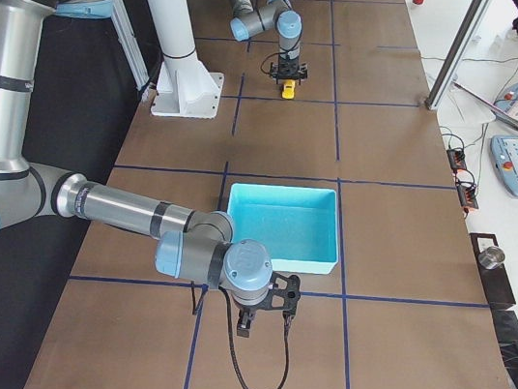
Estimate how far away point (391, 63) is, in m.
1.619
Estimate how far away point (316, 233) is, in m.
1.113
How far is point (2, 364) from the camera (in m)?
0.937
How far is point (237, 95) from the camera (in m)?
1.496
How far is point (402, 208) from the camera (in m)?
1.180
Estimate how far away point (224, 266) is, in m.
0.572
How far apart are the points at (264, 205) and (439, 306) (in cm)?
58.9
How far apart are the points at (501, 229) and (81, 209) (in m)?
1.304
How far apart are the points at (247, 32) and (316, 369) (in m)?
1.078
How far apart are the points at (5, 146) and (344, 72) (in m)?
1.325
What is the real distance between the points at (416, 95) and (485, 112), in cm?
33.6
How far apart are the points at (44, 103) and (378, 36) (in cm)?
145.2
